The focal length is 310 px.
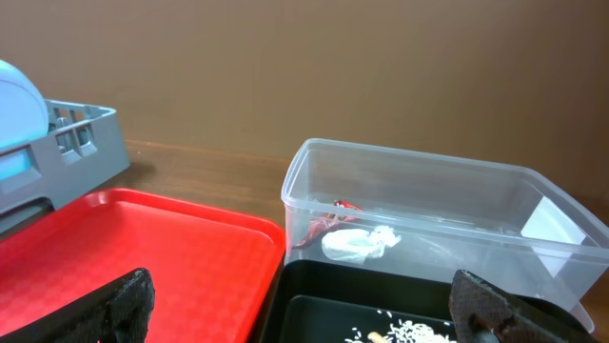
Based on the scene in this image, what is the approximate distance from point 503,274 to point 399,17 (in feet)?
1.35

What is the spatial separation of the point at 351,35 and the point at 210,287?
0.44 metres

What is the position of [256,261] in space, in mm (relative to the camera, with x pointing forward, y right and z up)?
(360, -53, -106)

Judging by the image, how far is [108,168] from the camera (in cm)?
50.2

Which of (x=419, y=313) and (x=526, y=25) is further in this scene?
(x=526, y=25)

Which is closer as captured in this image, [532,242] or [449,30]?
[532,242]

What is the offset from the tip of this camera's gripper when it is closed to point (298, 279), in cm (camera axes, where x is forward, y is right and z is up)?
(21.8, -0.3, -7.5)

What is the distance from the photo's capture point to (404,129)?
580mm

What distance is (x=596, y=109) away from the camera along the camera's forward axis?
20.37 inches

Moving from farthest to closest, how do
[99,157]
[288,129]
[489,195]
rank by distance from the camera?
[288,129] > [99,157] > [489,195]

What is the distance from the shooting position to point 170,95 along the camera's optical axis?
0.61 meters

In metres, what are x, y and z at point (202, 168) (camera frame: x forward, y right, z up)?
(0.566, -0.182, 0.005)

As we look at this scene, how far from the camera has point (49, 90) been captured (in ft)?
2.13

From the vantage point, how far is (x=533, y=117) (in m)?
0.54

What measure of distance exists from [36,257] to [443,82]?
0.63 metres

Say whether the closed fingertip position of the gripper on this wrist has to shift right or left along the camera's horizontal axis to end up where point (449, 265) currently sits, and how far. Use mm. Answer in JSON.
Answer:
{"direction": "right", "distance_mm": 140}

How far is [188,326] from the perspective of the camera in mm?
279

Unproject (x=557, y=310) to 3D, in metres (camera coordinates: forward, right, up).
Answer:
(0.280, 0.234, -0.127)

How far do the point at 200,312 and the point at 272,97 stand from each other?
40.5 centimetres

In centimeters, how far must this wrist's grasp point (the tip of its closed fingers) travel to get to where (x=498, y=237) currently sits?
24.5

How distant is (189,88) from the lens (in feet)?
1.98

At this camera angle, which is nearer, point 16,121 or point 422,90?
point 16,121

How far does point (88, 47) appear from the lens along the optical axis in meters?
0.60

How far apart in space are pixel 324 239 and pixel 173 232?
8.12 inches

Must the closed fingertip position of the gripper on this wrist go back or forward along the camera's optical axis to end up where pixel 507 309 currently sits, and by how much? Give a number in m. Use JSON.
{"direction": "back", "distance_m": 0.026}

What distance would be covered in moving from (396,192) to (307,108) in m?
0.24

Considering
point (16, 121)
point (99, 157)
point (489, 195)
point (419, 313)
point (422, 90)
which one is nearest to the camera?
point (419, 313)
